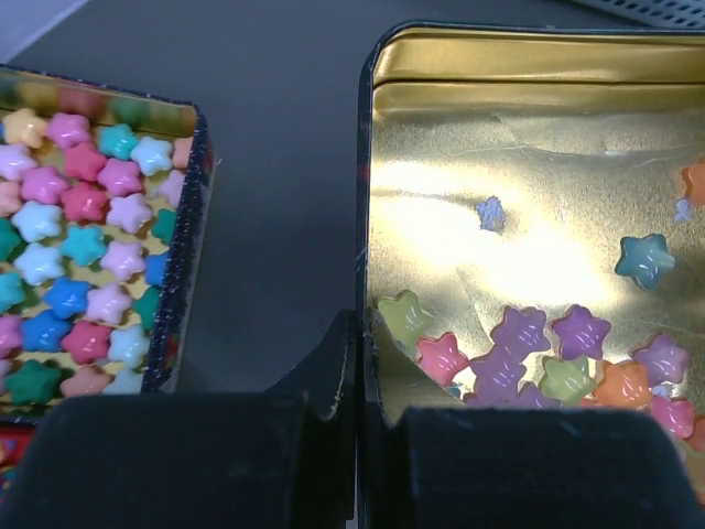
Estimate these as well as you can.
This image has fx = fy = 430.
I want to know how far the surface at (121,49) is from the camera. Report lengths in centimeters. 28.5 centimeters
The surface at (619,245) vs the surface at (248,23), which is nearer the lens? the surface at (619,245)
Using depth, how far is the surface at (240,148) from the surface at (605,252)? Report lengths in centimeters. 22.1 centimeters
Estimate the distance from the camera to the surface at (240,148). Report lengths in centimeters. 28.3 centimeters
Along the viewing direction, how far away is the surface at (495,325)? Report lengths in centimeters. 17.1 centimeters
